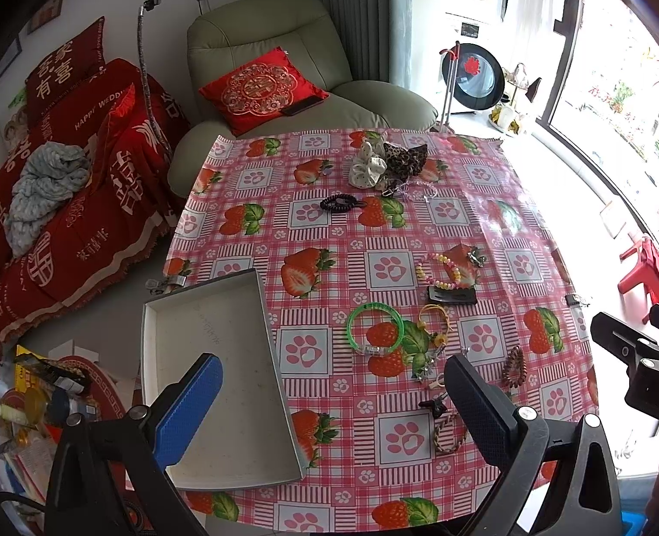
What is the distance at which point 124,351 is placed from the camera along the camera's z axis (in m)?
0.900

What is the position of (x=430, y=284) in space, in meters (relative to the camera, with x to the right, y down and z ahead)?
(0.148, 0.024, 0.372)

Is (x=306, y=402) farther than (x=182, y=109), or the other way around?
(x=182, y=109)

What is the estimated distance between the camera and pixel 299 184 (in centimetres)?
52.1

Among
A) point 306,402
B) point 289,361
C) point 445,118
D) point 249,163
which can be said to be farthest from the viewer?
point 445,118

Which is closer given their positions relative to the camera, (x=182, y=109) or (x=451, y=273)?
(x=451, y=273)

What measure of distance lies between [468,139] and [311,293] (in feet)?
1.952

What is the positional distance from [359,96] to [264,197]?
762 mm

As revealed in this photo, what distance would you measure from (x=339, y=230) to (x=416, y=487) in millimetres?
405

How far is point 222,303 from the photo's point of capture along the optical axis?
382mm

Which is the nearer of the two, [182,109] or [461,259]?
[461,259]

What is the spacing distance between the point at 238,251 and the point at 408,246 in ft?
0.936

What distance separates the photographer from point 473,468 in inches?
9.20

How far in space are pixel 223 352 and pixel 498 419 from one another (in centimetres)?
35.3

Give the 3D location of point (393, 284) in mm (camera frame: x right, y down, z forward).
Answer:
(95, 25, 386)

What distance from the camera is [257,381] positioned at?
1.049 feet

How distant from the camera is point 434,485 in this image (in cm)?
23.2

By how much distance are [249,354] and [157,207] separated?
0.882 meters

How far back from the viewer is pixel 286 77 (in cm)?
90.3

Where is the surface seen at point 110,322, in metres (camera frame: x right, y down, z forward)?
(-1.082, 0.254, 0.969)

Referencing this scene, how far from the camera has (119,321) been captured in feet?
3.189

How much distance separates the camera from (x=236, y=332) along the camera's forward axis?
1.170 ft

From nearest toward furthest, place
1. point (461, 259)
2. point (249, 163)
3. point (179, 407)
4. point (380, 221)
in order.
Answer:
point (179, 407), point (461, 259), point (380, 221), point (249, 163)
